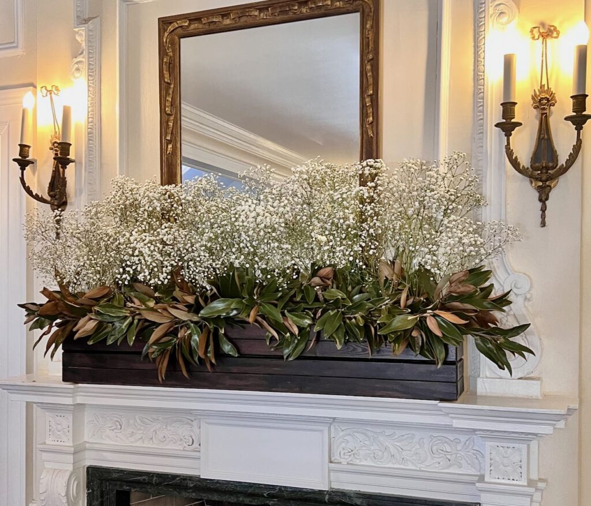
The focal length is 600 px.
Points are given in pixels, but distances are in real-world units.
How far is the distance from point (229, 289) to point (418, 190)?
24.9 inches

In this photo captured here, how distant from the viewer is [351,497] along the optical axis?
1.82 m

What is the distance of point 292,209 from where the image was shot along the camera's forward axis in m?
1.79

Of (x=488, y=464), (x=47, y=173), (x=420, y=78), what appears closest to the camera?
(x=488, y=464)

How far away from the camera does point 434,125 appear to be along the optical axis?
1.97m

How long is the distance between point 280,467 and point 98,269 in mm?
864

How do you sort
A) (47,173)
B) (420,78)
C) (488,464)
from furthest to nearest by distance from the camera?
(47,173) → (420,78) → (488,464)

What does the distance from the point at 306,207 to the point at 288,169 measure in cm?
34

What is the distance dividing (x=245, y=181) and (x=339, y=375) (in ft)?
2.24

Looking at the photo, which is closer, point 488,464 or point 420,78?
point 488,464

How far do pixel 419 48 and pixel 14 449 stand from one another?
7.48ft

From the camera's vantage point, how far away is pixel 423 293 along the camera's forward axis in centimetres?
168

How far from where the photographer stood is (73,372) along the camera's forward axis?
6.71 feet

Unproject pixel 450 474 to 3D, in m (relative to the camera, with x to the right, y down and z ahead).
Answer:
(0.46, 0.65, 1.77)

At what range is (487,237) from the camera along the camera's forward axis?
5.99ft

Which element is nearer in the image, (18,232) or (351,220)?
(351,220)

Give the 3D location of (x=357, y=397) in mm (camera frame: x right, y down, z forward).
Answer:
(179, 416, 1729)

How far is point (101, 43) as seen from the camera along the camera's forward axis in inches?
92.2

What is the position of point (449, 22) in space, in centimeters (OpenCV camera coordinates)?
(50, -74, 193)

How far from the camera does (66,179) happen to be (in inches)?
93.1

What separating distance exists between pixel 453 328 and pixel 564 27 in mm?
989

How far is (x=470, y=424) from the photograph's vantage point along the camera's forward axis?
5.39ft
